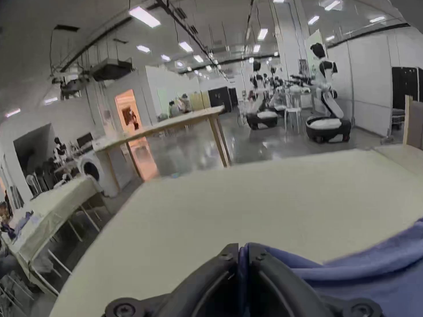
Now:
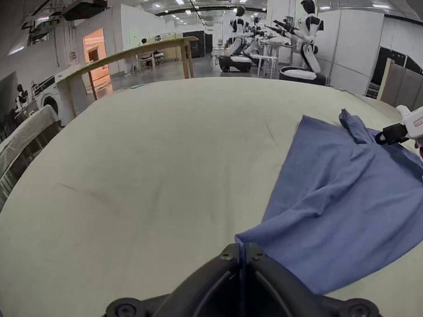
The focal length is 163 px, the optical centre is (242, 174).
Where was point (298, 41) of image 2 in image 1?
[317, 90]
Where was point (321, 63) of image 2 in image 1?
[342, 104]
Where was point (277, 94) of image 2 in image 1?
[309, 189]
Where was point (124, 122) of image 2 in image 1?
[177, 234]
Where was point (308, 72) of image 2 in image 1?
[333, 120]
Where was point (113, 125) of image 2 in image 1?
[168, 236]
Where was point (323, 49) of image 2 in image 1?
[341, 88]
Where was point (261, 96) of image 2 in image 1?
[295, 197]
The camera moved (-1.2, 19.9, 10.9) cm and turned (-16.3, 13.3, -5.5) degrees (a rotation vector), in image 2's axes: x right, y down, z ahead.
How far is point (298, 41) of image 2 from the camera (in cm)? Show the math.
Match in image 1: (317, 90)
Lens distortion: too large to triangulate
Depth by eye ≈ 174.6 cm
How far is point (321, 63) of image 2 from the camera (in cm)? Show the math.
Match in image 1: (342, 104)
Lens distortion: too large to triangulate
Depth by eye ≈ 272.2 cm
